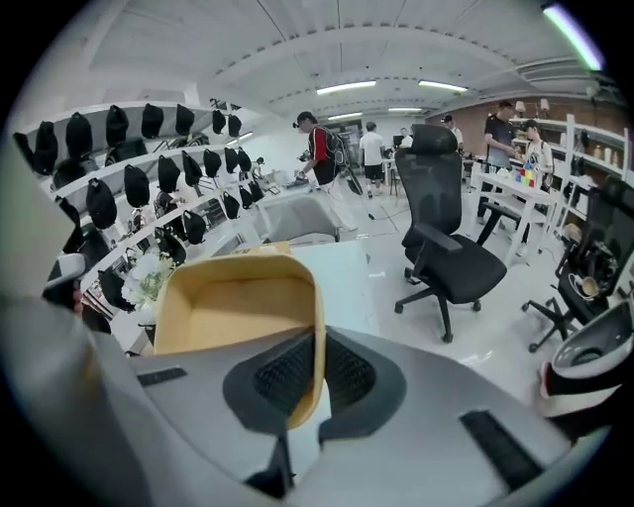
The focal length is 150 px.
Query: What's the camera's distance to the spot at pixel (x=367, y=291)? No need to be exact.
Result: Around 0.4 m.
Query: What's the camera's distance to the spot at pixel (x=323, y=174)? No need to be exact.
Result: Around 1.7 m.
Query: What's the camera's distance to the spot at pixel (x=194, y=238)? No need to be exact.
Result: Around 0.9 m.
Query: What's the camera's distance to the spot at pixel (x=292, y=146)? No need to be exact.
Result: Around 4.5 m.
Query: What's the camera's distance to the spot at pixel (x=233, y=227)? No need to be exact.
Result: Around 1.4 m.
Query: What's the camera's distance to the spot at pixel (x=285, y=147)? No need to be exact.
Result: Around 4.5 m.
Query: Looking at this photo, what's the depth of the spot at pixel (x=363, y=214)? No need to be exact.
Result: Around 2.6 m.
